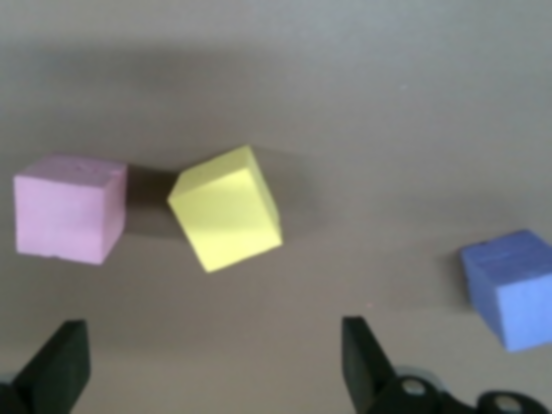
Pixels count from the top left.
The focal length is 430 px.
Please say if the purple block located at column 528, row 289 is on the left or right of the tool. right
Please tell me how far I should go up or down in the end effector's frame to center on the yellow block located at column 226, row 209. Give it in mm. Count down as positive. -16
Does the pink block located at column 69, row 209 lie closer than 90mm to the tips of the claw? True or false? False.
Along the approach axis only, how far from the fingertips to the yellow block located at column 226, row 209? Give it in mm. 130
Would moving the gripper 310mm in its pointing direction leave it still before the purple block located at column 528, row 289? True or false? False.
